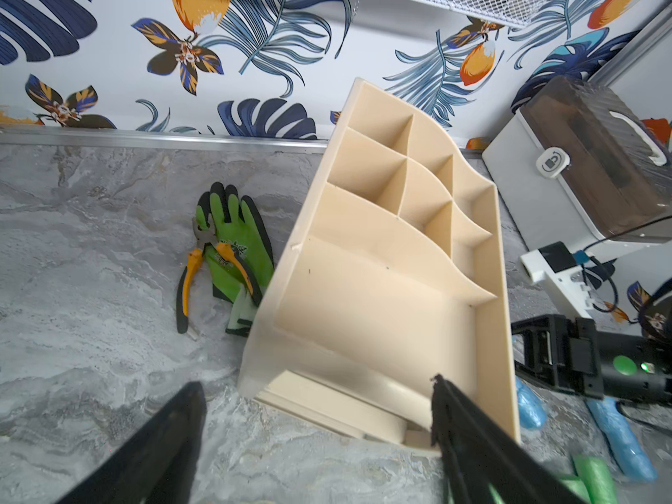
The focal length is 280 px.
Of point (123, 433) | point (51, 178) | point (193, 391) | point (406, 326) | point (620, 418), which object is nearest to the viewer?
point (193, 391)

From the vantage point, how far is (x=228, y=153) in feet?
1.636

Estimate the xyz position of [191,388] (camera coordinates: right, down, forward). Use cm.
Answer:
(-4.7, 4.1, 9.0)

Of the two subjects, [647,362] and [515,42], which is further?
[515,42]

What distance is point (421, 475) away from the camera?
37.5 cm

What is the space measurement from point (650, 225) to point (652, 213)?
38 millimetres

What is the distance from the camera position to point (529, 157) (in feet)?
2.024

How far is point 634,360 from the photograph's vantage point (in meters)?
0.275

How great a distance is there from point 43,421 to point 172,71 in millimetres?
454

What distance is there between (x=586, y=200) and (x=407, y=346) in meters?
0.548

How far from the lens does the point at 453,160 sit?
244mm

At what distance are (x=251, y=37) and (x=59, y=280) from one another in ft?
1.345

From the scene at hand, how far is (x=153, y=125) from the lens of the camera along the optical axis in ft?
1.603

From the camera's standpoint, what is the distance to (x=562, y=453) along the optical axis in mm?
451

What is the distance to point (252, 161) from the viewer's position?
0.509 m

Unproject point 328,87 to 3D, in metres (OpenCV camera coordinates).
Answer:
(-0.015, -0.294, 0.522)

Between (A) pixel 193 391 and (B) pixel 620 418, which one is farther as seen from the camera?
(B) pixel 620 418
